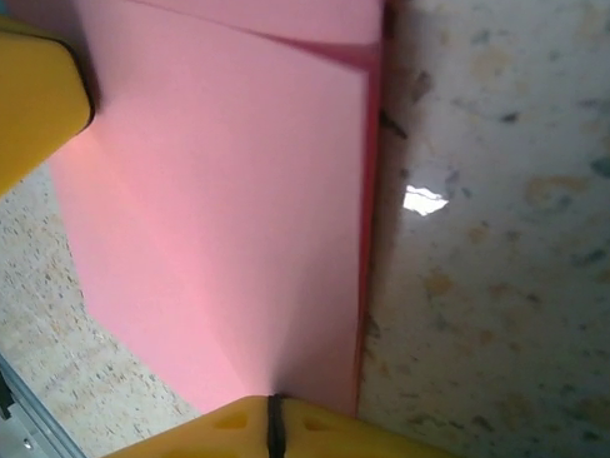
Q: Is the pink paper at pixel column 211, row 190 sitting left or right of the fingertips?
A: left
